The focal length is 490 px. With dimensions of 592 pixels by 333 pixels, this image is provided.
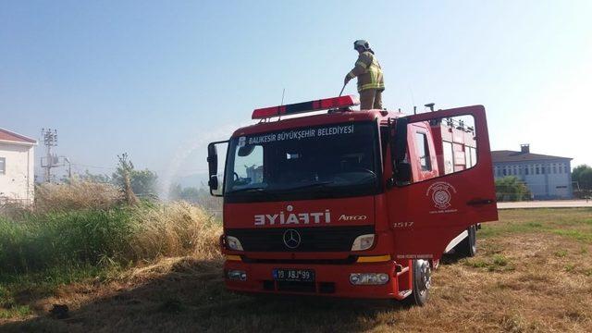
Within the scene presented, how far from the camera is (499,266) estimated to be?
888 centimetres

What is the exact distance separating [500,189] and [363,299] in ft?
147

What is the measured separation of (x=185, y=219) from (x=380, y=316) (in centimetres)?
592

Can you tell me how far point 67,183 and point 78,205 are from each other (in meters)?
1.08

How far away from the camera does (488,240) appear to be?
1291 centimetres

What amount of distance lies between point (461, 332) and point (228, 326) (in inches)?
101

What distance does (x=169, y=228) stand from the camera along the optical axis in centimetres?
998

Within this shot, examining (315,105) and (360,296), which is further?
(315,105)

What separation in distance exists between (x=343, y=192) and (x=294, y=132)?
105 cm

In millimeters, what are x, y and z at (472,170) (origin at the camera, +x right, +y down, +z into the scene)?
(1805, 43, 5059)

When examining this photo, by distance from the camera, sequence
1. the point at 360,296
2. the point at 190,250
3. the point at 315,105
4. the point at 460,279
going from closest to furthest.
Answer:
the point at 360,296, the point at 315,105, the point at 460,279, the point at 190,250

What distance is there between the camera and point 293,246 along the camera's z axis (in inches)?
216

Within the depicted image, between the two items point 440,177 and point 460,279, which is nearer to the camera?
point 440,177

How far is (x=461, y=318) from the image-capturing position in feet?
18.6

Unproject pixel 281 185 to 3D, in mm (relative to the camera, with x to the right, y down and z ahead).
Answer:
(-164, 216, 5637)

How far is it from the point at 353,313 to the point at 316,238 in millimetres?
1298

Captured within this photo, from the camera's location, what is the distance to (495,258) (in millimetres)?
9578

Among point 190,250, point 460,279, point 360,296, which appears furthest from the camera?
point 190,250

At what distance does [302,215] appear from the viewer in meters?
5.41

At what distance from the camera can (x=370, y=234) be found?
5145 mm

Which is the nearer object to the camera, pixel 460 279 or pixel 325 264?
pixel 325 264

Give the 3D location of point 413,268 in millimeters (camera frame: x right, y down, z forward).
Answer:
(1400, 1223, 5910)

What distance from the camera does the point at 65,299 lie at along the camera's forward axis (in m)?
7.55
